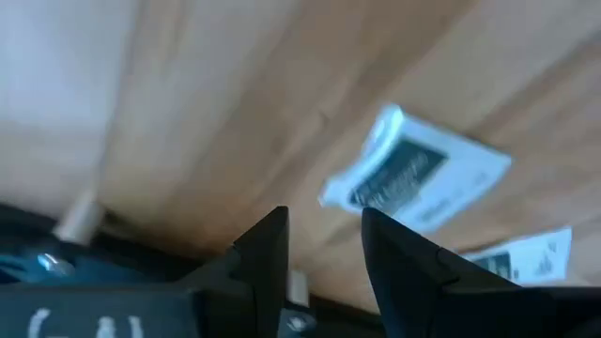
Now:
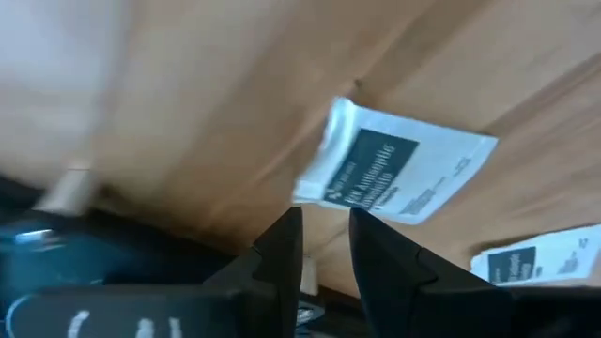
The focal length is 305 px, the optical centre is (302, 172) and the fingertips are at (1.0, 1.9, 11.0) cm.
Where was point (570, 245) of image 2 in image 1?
[541, 249]
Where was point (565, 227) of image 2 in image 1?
[534, 233]
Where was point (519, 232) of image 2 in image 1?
[494, 239]
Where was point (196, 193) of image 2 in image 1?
[196, 213]
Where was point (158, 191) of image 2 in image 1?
[159, 212]
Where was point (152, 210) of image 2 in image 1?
[154, 231]
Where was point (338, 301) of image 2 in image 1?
[333, 310]
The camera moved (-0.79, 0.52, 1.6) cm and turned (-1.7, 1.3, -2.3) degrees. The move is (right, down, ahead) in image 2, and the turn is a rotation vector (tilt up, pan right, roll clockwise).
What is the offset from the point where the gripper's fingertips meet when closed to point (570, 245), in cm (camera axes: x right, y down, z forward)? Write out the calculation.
In image 1: (541, 249)
Lens distortion: small
Without the rotation = (541, 249) rotated by (1.7, -1.3, 2.3) degrees = (525, 247)
Disparity in x = 525 - 570 = -45 px
Pixels from centre = 525 - 302 = 223 px
Depth = (focal length * move right - pixels from centre * move ahead) / disparity = (305 * (-0.79) - 223 * 1.6) / (-45) = (-240.95 - 356.8) / (-45) = -597.75 / (-45) = 13.3 cm
Right of the camera = (x - centre x) * depth / focal length = (570 - 302) * 13.3 / 305 = 11.7 cm
Down from the camera = (y - centre y) * depth / focal length = (245 - 172) * 13.3 / 305 = 3.2 cm
Offset = (right, down, depth) - fingertips = (11.7, 3.2, 13.3) - (1.0, 1.9, 11.0) = (10.7, 1.3, 2.3) cm
Between the fingers? no
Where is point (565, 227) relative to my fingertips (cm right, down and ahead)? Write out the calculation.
In image 1: (534, 233)
Lens distortion: small
Without the rotation = (534, 233) rotated by (1.7, -1.3, 2.3) degrees = (520, 232)
Disparity in x = 520 - 565 = -45 px
Pixels from centre = 520 - 302 = 218 px
Depth = (focal length * move right - pixels from centre * move ahead) / disparity = (305 * (-0.79) - 218 * 1.6) / (-45) = (-240.95 - 348.8) / (-45) = -589.75 / (-45) = 13.1 cm
Right of the camera ~ 11.5 cm
Down from the camera ~ 2.4 cm
Offset = (right, down, depth) - fingertips = (11.5, 2.4, 13.1) - (1.0, 1.9, 11.0) = (10.5, 0.5, 2.1) cm
Between the fingers? no
